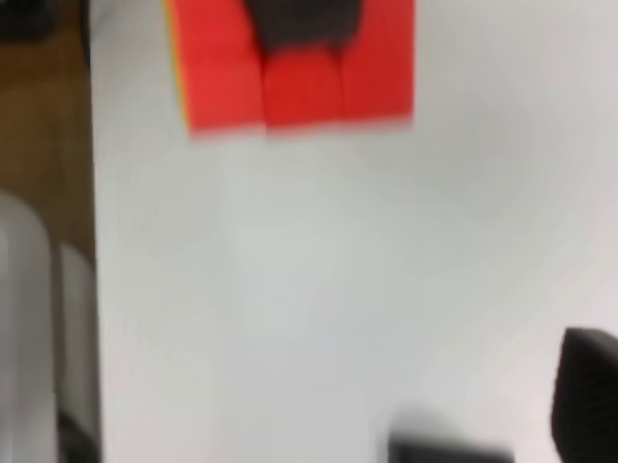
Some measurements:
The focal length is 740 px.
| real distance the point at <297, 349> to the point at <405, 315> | 2.5 inches |
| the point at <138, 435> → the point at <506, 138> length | 10.7 inches |
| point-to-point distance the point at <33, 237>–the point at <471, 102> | 16.1 inches |
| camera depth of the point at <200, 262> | 16.9 inches |
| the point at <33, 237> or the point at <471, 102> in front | The point at <471, 102> |
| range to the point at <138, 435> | 16.0 inches |
